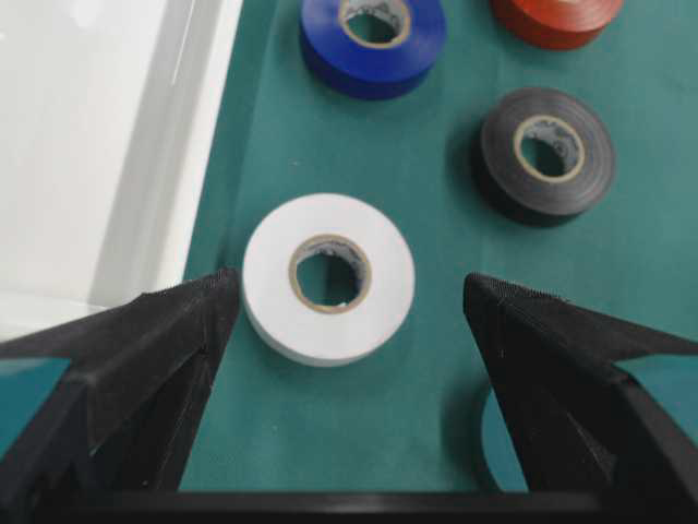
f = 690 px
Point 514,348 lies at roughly 14.5 centimeters from the camera.
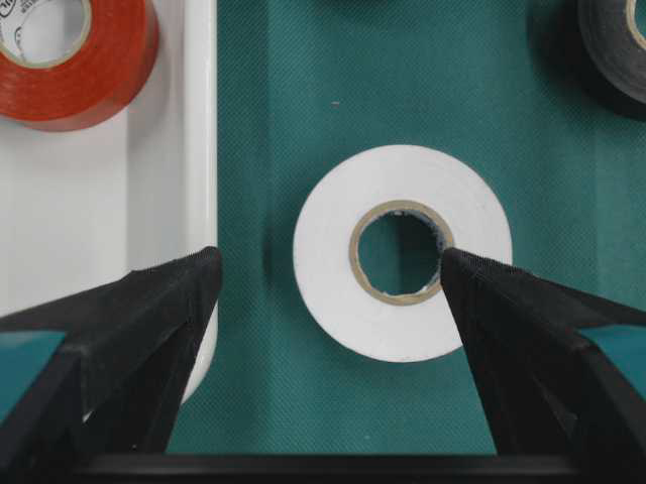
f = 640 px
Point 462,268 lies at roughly 14.8 centimeters from the camera.
